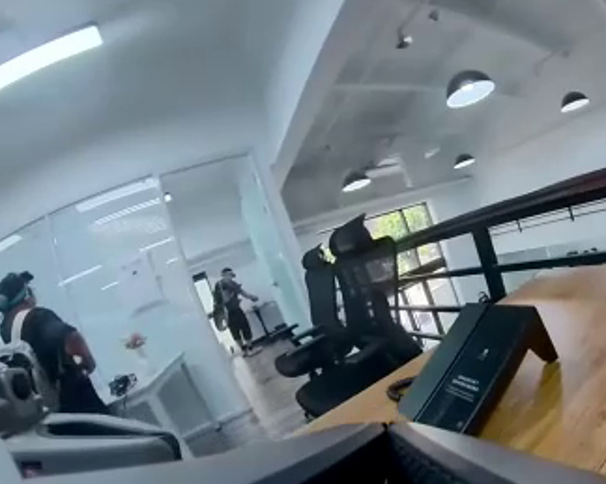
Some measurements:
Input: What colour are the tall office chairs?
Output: Black
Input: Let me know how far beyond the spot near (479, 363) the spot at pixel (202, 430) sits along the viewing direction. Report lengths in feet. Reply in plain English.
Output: Estimated 7.0 feet.
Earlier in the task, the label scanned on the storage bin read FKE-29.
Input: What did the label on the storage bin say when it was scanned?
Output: The storage bin's label read FKE-29.
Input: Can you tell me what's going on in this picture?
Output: It's a tilted view of a bright room with glass partitions, office chairs, a table with a dark box-like object on it, and two people standing further back.
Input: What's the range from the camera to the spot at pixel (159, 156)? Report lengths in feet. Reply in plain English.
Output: Its depth is about 9.4 feet.
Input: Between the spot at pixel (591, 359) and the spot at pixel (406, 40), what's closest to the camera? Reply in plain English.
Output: The spot at pixel (591, 359) is closer to the camera.
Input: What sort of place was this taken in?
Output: An office-like indoor space
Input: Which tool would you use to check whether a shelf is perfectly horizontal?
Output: A spirit level
